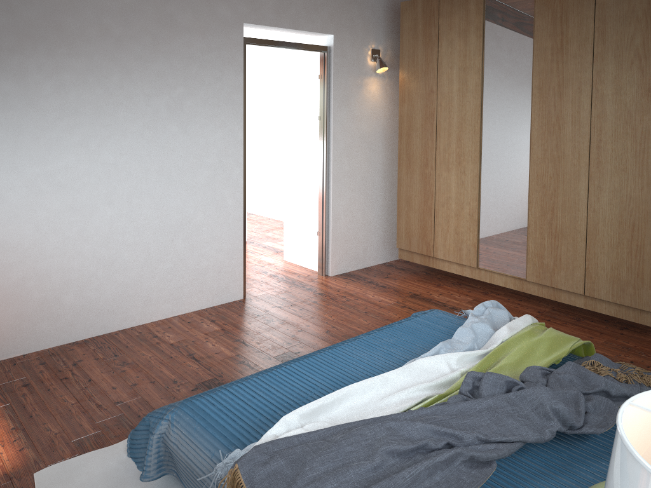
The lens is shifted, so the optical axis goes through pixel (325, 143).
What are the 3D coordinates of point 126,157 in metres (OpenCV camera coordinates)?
(-1.35, 0.10, 3.76)

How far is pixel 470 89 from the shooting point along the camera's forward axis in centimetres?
457

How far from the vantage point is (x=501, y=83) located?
437 centimetres

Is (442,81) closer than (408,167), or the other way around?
(442,81)

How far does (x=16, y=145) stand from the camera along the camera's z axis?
332 cm

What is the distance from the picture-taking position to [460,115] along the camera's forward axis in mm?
4651

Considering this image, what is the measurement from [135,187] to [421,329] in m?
2.11

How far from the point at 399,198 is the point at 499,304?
2013 millimetres

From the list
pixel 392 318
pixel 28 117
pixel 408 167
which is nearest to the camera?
pixel 28 117

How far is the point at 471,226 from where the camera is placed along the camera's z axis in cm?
461

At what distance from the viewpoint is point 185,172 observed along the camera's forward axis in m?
4.06

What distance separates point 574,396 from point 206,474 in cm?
137

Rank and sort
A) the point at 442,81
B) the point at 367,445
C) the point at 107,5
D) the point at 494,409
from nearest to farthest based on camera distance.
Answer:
1. the point at 367,445
2. the point at 494,409
3. the point at 107,5
4. the point at 442,81

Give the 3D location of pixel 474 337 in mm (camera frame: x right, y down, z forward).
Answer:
(756, 983, 2815)

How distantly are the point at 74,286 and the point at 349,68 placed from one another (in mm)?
2874

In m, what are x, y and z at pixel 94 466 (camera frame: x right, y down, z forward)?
(-0.97, 1.35, 2.32)

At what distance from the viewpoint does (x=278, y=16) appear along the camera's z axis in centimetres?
453

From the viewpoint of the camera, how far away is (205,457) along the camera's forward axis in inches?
79.1

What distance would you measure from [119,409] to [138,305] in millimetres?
1130

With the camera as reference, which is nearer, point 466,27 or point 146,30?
point 146,30

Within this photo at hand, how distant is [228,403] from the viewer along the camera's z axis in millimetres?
2291

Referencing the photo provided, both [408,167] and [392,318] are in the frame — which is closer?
[392,318]

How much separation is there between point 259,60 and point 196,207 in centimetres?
410
